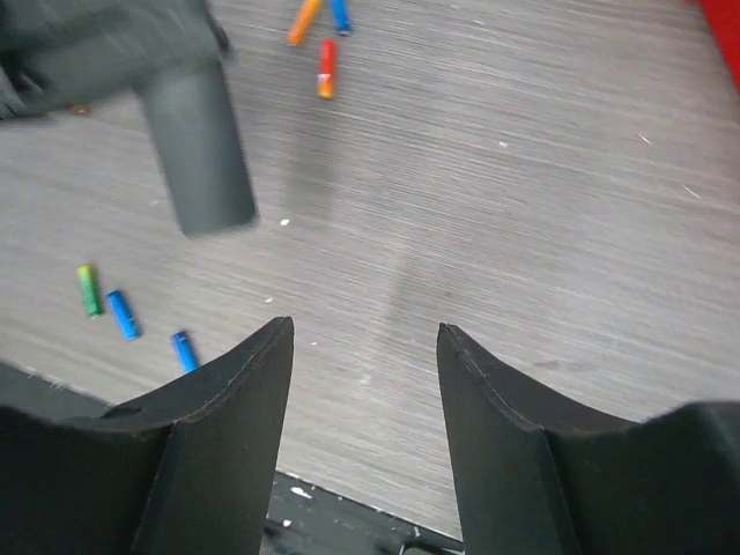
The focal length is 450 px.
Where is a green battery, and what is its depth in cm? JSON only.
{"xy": [88, 290], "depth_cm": 36.9}
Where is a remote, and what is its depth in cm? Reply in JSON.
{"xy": [205, 156], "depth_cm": 20.2}
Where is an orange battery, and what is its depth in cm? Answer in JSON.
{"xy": [303, 19], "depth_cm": 33.4}
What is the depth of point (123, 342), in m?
0.375
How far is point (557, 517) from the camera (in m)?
0.060
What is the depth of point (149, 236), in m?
0.368
